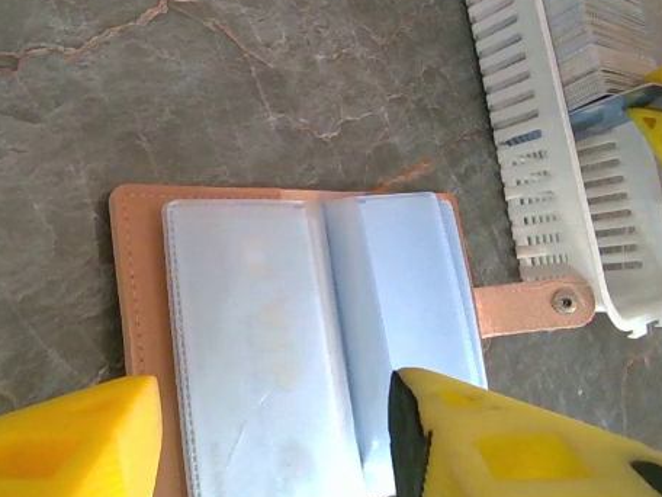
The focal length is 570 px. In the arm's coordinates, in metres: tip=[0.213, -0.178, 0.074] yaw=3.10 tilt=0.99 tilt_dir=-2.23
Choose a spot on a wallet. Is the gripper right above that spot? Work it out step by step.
Wallet: at (510, 310)
Where the gripper would land: (103, 389)
Error right in the image ≈ 0.180 m
Error up in the image ≈ 0.027 m
Image right, in the arm's axes = (cos(yaw), sin(yaw)) = (cos(3.10), sin(3.10)) = (-0.999, 0.042)
Image up, in the arm's axes = (-sin(yaw), cos(yaw)) = (-0.042, -0.999)
Move = error right × image right + error up × image up = 0.180 × (-0.999, 0.042) + 0.027 × (-0.042, -0.999) = (-0.181, -0.019) m
New position = tip + move = (0.213, -0.178) + (-0.181, -0.019) = (0.032, -0.197) m
Distance to move = √((-0.181)² + (-0.019)²) = 0.182 m
Lined up (within 0.02 m)? 0.182 ≥ 0.02, so no
